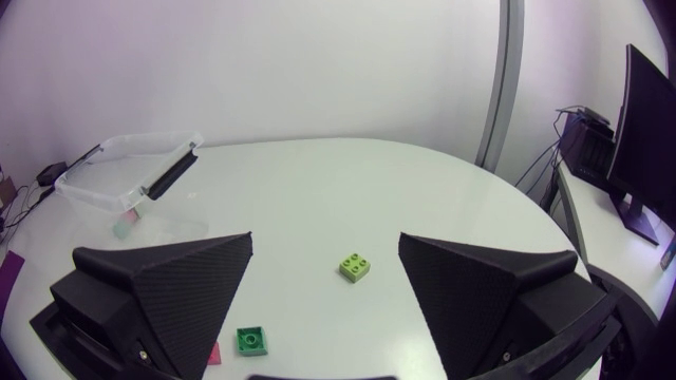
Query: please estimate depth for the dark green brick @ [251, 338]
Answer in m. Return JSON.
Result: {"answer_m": 0.224}
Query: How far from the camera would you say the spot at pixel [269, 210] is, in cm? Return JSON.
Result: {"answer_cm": 44.8}
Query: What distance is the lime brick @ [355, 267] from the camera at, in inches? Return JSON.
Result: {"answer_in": 12.3}
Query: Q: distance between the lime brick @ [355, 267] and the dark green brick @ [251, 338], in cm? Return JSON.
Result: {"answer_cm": 16.7}
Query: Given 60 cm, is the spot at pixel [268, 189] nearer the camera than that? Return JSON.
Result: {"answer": true}
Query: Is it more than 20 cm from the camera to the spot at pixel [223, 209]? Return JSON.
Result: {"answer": true}
